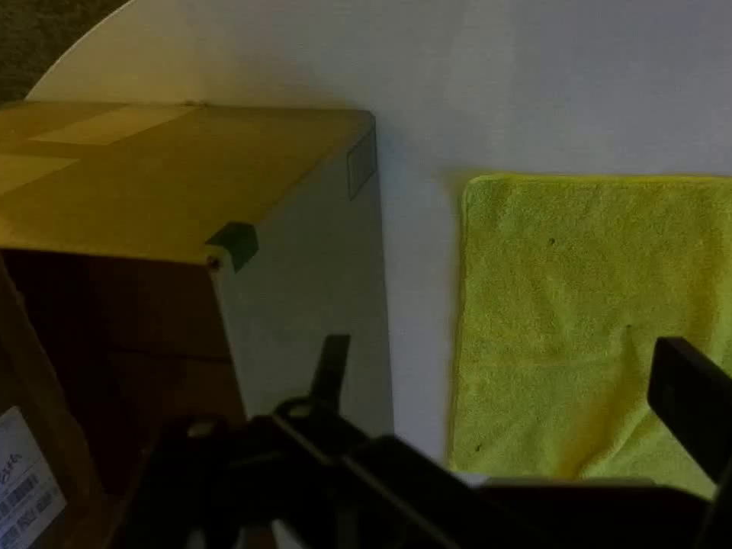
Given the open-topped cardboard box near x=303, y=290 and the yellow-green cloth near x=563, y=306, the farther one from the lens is the yellow-green cloth.
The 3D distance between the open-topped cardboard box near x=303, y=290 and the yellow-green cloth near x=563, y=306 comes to twenty-eight centimetres.
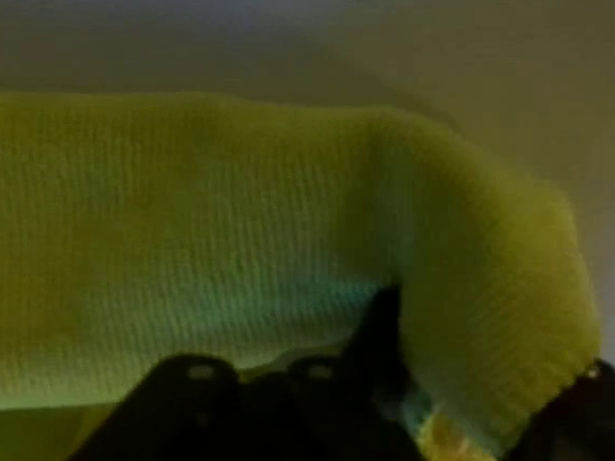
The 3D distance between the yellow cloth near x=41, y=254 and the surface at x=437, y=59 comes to eight centimetres.
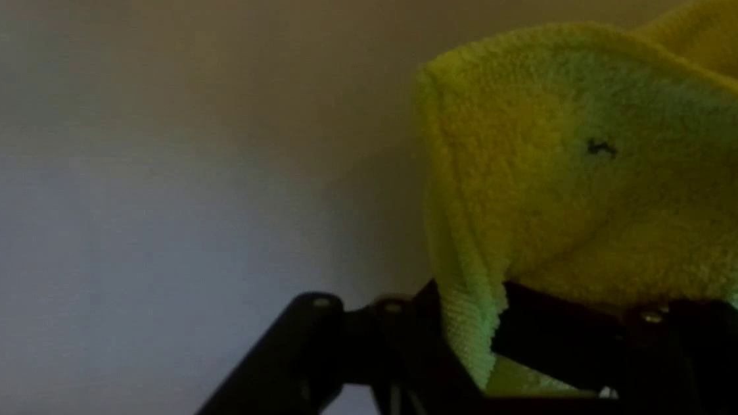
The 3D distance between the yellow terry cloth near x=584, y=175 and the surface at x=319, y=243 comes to ten centimetres.
